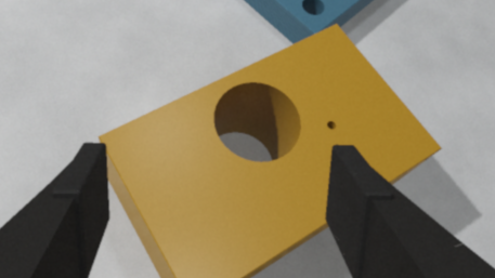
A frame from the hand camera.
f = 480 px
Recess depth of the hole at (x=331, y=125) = 6 mm
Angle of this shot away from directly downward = 26 deg
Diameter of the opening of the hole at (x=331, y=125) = 4 mm
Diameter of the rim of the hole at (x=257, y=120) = 40 mm
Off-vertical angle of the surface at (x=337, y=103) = 90 deg
